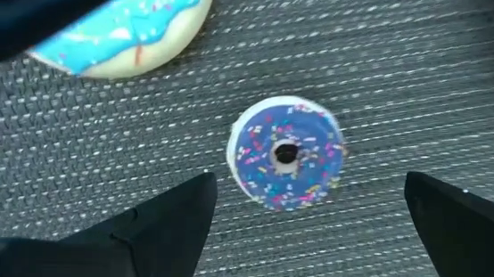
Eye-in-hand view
Q1. If image x increased to the left instead, would the x of the large light-blue donut at (x=126, y=18) minus the x of the small purple sprinkled donut at (x=285, y=154) be negative or positive?
A1. positive

Q2. Scanning the photo from top to bottom, which of the small purple sprinkled donut at (x=285, y=154) or the large light-blue donut at (x=126, y=18) would you reach last?
A2. the small purple sprinkled donut

Q3. If a robot asked for the leftmost of the large light-blue donut at (x=126, y=18) and the small purple sprinkled donut at (x=285, y=154) picked the large light-blue donut at (x=126, y=18), did it make a mistake?
A3. no

